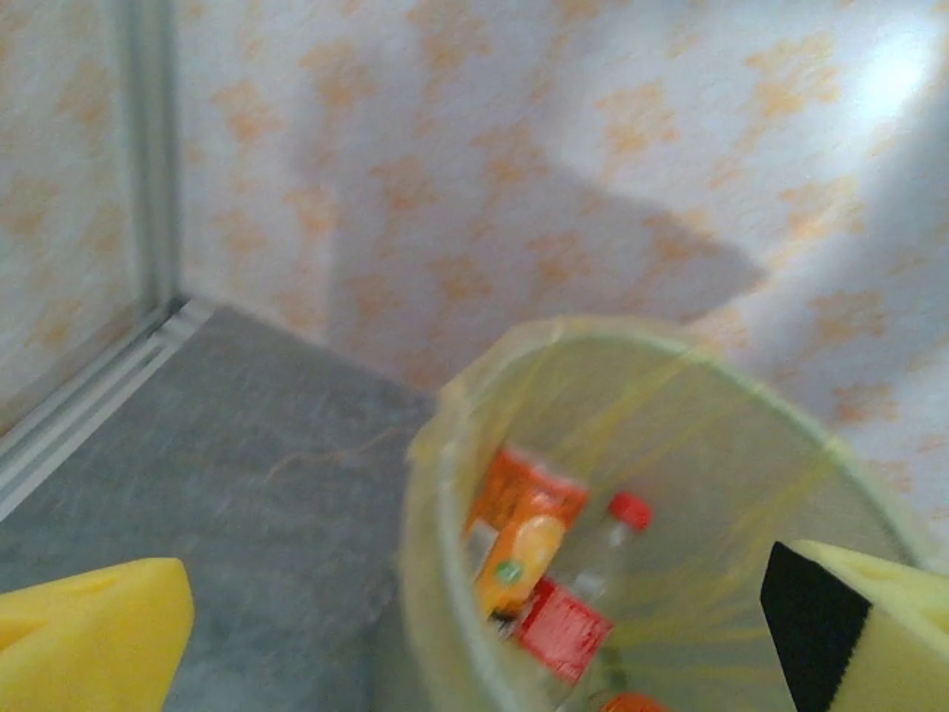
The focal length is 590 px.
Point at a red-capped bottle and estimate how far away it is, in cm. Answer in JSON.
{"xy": [627, 513], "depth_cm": 41.4}
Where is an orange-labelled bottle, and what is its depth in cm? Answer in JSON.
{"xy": [510, 552], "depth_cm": 34.5}
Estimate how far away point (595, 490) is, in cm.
43.6
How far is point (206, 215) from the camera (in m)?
0.56
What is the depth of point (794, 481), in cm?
35.1
